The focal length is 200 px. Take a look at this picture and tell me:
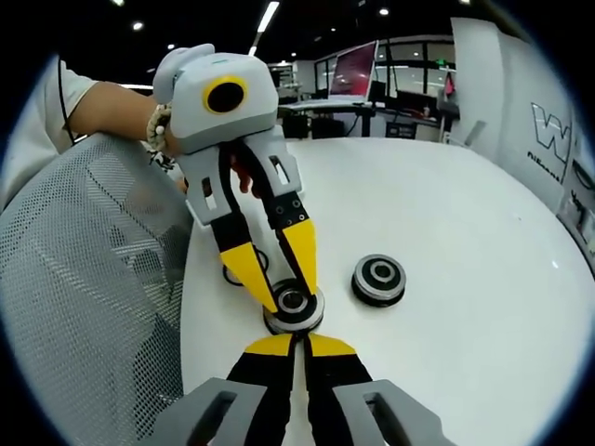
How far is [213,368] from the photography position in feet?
0.338

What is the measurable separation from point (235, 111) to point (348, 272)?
0.151 metres

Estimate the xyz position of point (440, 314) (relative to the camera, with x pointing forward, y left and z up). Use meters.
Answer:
(0.121, -0.114, -0.063)

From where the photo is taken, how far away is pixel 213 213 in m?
0.117

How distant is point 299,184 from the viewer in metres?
0.132

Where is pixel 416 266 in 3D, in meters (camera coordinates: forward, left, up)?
(0.161, -0.111, -0.028)

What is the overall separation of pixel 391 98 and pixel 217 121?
2841mm

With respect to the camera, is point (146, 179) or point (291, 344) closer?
point (291, 344)

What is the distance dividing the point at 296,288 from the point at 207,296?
0.079 m

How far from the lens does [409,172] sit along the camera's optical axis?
33.0 cm

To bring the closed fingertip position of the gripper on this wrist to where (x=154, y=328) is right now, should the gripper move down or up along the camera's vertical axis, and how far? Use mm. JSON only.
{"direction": "down", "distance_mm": 20}

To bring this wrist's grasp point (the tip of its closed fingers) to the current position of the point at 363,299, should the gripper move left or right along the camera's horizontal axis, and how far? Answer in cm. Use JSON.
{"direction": "right", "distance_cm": 4.3}

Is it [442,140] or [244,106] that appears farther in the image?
[442,140]

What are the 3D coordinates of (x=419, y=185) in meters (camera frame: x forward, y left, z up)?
(0.287, -0.207, 0.089)

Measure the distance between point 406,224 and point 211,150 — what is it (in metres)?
0.215

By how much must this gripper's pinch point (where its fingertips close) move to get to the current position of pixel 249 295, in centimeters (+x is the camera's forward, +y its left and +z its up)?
(2.4, 4.4, 1.4)

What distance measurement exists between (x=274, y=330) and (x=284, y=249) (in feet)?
0.182

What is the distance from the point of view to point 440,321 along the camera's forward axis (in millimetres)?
116

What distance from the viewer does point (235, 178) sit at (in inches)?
12.82

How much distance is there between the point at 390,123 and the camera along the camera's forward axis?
164.5 centimetres

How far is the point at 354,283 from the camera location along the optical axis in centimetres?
14.2

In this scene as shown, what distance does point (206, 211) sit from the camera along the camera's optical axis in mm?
117

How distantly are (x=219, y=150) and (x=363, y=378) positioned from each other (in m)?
0.160

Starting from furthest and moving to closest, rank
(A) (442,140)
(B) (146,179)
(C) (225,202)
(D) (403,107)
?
(D) (403,107)
(A) (442,140)
(B) (146,179)
(C) (225,202)

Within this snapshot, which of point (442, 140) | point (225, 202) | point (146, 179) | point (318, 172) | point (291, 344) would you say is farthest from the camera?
point (442, 140)

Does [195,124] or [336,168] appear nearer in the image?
[195,124]

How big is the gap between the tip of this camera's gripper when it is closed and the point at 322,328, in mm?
12
